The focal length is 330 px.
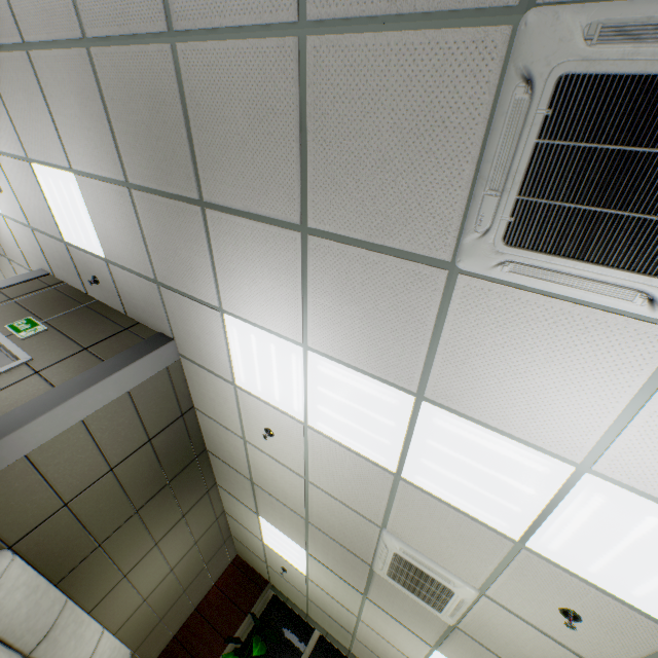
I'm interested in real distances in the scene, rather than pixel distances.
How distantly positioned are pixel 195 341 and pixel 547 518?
358 cm

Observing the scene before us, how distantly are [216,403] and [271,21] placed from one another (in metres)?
3.82

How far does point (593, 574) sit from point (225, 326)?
349cm

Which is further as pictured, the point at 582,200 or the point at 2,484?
the point at 2,484

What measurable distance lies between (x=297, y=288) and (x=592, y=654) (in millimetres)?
3758

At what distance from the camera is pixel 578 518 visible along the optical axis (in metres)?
2.11

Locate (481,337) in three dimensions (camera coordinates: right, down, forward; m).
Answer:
(0.87, 0.05, 1.88)

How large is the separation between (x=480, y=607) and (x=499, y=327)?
3.10 meters

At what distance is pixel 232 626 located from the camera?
6.59 metres

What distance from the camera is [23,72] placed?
3.10 m

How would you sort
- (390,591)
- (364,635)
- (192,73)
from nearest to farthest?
1. (192,73)
2. (390,591)
3. (364,635)

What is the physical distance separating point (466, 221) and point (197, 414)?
4.50 m

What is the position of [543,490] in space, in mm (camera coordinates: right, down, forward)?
(1402, 1059, 2152)

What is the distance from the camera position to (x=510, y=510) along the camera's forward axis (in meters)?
2.39

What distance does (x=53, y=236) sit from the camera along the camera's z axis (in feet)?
15.2

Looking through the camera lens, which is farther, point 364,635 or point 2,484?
point 364,635

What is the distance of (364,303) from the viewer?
2219 mm

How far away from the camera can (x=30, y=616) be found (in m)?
3.41

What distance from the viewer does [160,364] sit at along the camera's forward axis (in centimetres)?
399

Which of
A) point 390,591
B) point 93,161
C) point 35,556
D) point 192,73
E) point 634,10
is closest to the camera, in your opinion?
point 634,10

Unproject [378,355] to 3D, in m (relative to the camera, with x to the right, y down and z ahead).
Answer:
(0.36, 0.19, 2.37)

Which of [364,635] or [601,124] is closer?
[601,124]

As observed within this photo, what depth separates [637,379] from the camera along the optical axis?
1560mm
